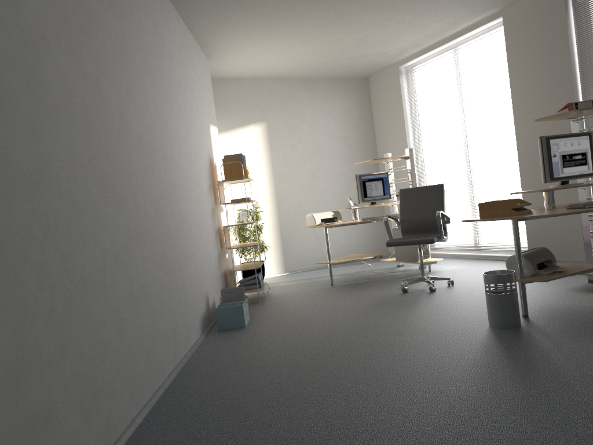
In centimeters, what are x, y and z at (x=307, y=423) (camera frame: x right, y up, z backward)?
(5, -92, -234)

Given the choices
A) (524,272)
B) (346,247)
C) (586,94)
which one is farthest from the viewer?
(346,247)

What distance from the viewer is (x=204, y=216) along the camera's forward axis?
198 inches

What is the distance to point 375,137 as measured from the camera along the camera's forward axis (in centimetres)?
862

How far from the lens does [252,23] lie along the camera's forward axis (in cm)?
548

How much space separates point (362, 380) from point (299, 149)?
556 cm

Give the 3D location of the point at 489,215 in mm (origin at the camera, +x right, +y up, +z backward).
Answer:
(1433, 54, -3822)

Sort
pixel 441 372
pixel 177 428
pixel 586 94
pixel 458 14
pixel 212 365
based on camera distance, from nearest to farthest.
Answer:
pixel 177 428
pixel 441 372
pixel 212 365
pixel 586 94
pixel 458 14

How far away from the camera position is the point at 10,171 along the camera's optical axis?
1.76m

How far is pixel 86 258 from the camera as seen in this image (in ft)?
7.48

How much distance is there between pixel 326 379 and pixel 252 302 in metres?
2.85

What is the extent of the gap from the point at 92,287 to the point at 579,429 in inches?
82.5

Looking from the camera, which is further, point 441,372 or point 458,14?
point 458,14

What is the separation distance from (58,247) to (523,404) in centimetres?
208

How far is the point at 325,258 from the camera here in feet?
26.7

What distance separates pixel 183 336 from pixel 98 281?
148 cm

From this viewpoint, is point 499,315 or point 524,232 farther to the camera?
point 524,232

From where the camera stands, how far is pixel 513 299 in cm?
347

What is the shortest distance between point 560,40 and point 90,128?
5032 mm

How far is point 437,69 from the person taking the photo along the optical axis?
721cm

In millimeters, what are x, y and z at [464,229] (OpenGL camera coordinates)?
(2386, -103, -7308)

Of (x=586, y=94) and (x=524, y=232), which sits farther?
(x=524, y=232)

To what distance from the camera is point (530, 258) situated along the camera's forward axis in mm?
3764
